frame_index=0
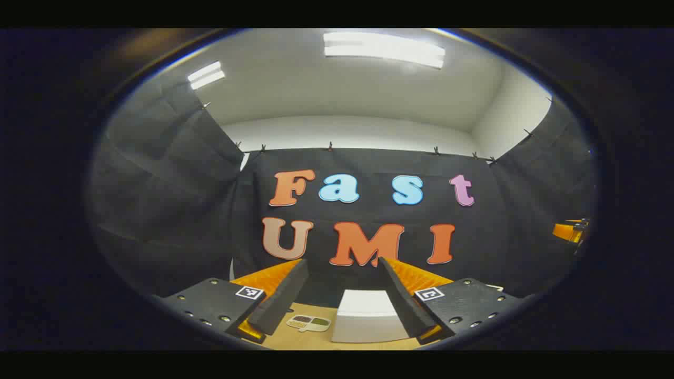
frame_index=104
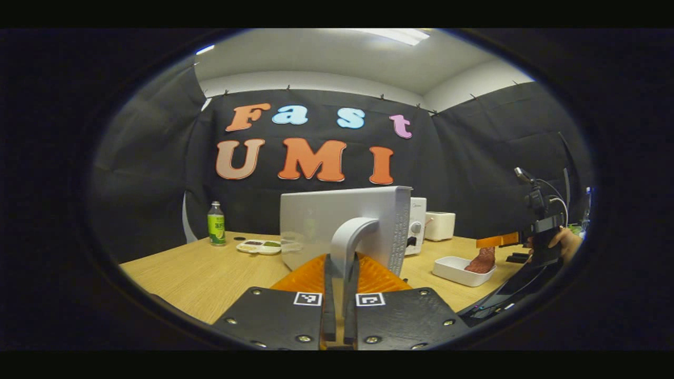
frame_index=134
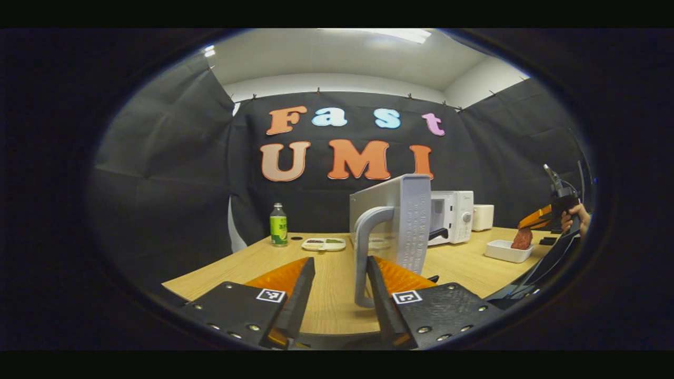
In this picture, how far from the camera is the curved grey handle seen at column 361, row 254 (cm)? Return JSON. {"answer_cm": 13.9}
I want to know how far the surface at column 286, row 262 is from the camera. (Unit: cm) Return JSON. {"answer_cm": 43.4}
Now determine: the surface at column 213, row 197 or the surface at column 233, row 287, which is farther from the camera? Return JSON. {"answer": "surface at column 213, row 197"}
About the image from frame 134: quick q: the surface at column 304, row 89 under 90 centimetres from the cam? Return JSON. {"answer": false}
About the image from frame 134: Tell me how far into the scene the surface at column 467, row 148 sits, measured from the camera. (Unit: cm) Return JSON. {"answer_cm": 96.4}
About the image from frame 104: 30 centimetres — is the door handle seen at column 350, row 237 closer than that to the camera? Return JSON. {"answer": true}
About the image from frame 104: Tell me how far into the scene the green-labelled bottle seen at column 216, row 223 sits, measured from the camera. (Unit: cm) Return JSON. {"answer_cm": 48.8}
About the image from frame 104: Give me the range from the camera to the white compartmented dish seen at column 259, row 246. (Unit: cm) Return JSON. {"answer_cm": 55.5}
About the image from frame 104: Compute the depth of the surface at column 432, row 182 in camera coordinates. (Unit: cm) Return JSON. {"answer_cm": 102.1}
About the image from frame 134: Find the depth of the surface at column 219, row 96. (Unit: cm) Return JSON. {"answer_cm": 80.1}
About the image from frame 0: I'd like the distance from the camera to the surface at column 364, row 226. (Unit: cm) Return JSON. {"answer_cm": 70.3}
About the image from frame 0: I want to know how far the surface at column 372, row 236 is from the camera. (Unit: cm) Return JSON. {"answer_cm": 69.0}
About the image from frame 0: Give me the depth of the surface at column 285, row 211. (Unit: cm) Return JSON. {"answer_cm": 76.0}
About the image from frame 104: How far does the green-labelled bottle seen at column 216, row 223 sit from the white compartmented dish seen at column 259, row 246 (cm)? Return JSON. {"answer_cm": 19.0}
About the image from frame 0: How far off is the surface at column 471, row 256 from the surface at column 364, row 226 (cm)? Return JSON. {"answer_cm": 61.6}
